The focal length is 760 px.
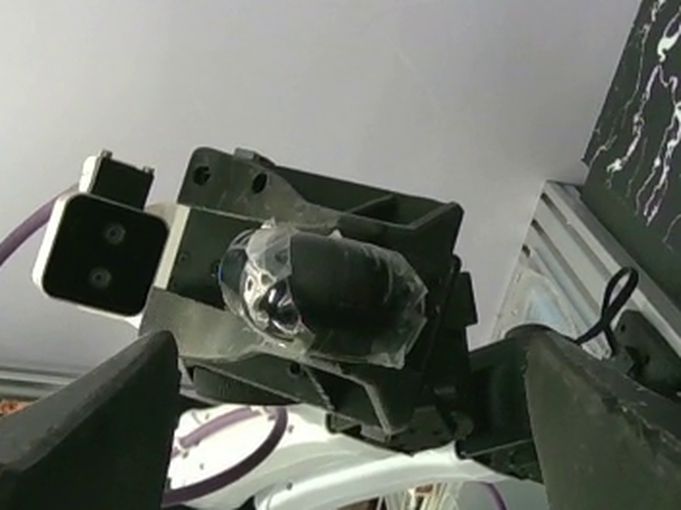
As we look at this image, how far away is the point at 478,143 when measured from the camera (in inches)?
28.14

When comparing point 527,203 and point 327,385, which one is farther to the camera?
point 527,203

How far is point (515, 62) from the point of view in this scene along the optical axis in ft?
2.220

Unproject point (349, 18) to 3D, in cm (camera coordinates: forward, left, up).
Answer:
(64.7, -0.8, 20.4)

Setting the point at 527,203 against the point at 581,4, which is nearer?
the point at 581,4

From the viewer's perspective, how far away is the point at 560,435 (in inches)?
4.78

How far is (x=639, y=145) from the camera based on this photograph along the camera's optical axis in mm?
589

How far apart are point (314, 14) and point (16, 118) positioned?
27.7 cm

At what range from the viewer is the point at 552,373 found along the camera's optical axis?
127mm

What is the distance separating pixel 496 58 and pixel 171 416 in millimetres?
597

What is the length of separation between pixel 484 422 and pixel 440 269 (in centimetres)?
23.6

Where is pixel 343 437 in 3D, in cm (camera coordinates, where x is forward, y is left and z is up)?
(42.8, -0.2, -10.3)

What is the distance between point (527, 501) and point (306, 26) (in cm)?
46.2

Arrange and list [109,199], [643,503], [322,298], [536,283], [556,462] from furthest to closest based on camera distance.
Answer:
[536,283] > [109,199] > [322,298] > [556,462] > [643,503]

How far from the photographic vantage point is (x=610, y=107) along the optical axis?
2.107 feet

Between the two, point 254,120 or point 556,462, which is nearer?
point 556,462

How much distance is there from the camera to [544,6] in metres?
0.653

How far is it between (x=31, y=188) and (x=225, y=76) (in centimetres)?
21.0

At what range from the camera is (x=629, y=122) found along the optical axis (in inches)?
23.89

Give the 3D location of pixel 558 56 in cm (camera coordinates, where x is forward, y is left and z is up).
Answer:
(67.7, -19.7, 17.9)

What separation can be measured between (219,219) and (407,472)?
274 millimetres

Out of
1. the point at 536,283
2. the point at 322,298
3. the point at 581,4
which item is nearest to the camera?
the point at 322,298

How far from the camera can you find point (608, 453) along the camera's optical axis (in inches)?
3.85
